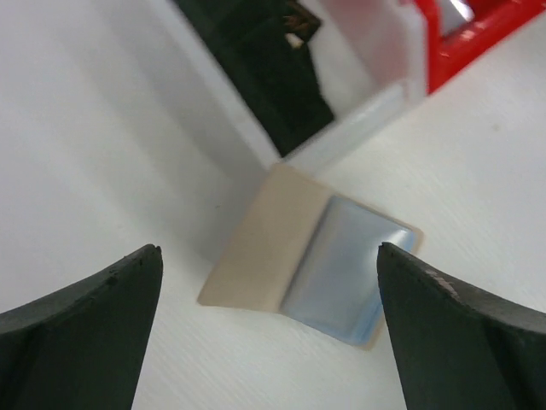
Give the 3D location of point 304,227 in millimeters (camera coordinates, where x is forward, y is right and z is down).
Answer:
(281, 24, 17)

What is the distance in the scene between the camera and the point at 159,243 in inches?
11.14

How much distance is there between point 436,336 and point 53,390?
90 mm

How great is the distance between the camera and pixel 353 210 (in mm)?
284

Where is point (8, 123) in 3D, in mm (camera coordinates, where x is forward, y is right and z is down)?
(274, -198, -61)

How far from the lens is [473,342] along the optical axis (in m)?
0.078

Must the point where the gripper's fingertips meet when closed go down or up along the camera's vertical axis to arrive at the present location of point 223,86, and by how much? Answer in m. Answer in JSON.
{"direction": "up", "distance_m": 0.085}

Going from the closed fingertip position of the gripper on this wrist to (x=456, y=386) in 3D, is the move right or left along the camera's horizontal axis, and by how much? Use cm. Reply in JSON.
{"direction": "right", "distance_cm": 4.4}

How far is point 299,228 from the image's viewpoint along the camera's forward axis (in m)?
0.279

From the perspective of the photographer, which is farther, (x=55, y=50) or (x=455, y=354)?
(x=55, y=50)

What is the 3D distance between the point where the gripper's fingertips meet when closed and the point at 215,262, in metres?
0.144

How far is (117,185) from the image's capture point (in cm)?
28.0

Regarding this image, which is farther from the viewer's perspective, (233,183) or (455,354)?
(233,183)

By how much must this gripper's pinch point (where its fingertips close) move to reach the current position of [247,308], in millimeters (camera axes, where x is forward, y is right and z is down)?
(135, -18, 61)

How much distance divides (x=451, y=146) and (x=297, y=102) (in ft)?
0.412

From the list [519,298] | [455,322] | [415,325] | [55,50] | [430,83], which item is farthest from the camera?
[519,298]

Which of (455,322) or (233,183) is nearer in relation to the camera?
(455,322)

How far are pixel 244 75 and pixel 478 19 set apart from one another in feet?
0.528

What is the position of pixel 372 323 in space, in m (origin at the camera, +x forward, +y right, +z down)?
(0.289, 0.078, 0.093)

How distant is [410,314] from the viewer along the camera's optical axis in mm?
113

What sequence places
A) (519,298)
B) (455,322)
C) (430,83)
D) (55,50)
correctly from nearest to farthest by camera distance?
1. (455,322)
2. (430,83)
3. (55,50)
4. (519,298)

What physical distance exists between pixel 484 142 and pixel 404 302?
0.736 ft

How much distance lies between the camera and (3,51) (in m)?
0.271

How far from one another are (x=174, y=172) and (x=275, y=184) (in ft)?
0.272

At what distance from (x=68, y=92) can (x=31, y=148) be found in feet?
0.166

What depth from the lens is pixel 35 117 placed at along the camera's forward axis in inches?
10.82

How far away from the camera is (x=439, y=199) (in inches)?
11.32
